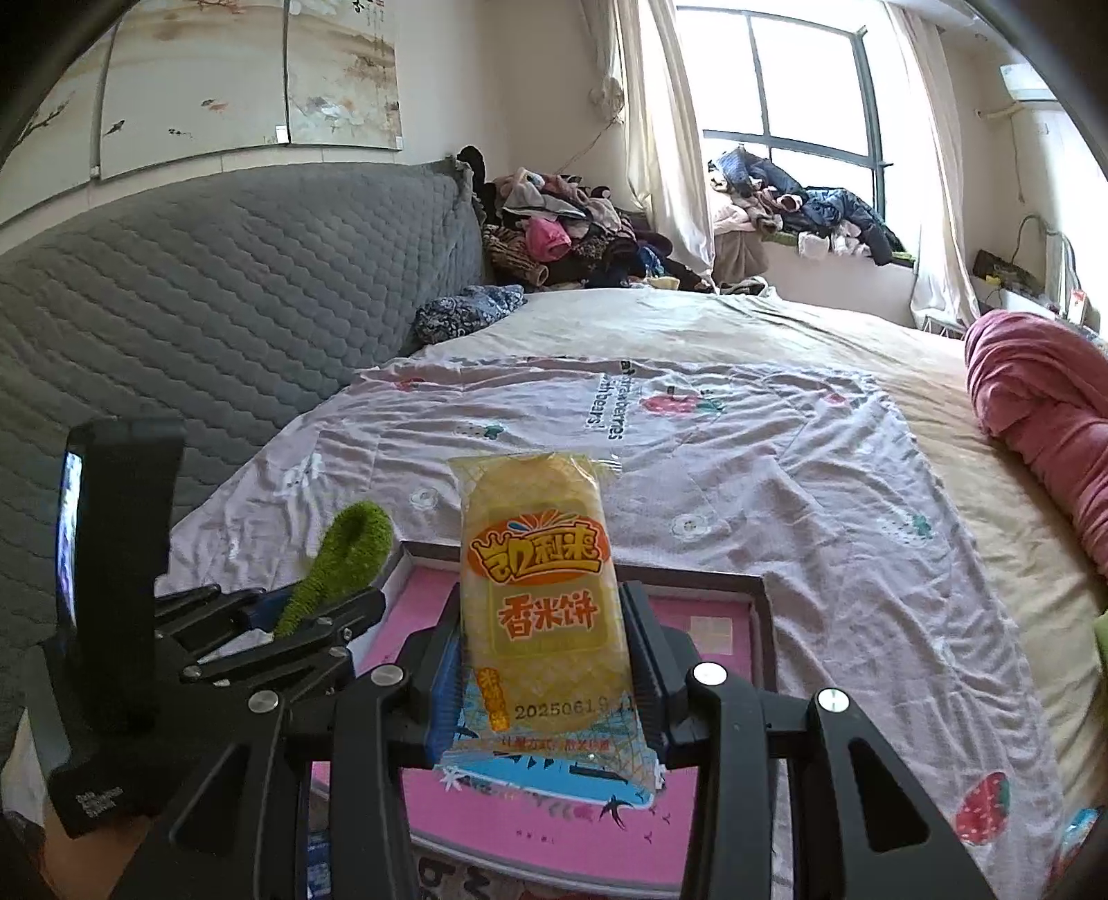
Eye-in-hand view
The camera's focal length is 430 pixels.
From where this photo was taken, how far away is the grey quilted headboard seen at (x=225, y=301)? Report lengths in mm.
Somewhere near 558 mm.

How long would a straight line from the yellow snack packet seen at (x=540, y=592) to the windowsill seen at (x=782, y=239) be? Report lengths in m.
Estimated: 2.671 m.

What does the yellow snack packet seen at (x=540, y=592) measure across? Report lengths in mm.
My estimate is 39 mm.

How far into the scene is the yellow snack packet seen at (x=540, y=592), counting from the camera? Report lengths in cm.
About 9.9 cm from the camera.

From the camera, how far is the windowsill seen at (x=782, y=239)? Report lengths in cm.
189.5 cm.

